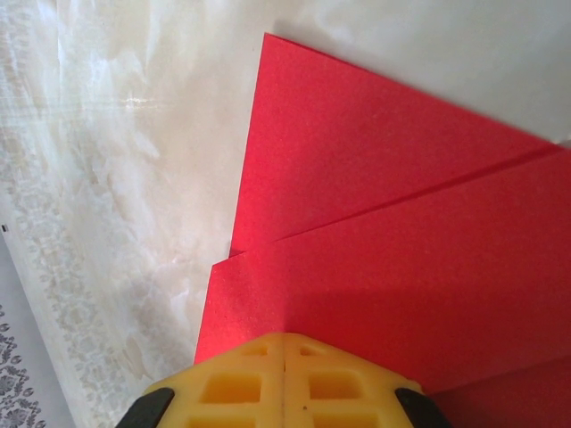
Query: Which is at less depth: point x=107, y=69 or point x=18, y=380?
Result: point x=107, y=69
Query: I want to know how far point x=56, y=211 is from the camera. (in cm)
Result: 24.5
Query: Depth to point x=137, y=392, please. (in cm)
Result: 22.2
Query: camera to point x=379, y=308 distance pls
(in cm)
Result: 6.6
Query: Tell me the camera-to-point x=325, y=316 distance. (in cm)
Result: 7.7
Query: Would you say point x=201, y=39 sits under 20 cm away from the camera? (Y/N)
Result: Y.
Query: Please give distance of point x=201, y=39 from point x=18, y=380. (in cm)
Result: 70.0
